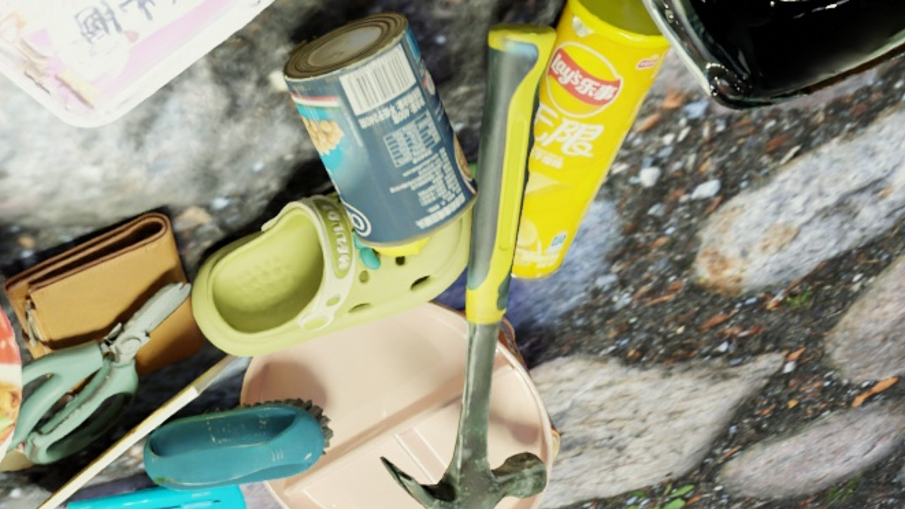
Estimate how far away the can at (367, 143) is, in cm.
69.5
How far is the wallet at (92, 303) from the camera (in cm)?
79.1
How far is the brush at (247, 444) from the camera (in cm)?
89.3
